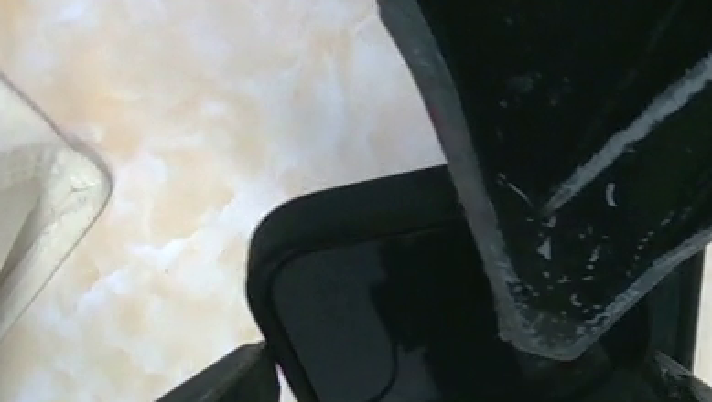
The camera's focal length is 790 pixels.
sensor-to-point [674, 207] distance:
4.0 inches
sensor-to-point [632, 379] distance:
5.5 inches
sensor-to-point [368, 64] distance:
9.7 inches
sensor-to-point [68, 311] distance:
11.1 inches
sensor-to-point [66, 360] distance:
11.1 inches
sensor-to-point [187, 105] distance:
10.5 inches
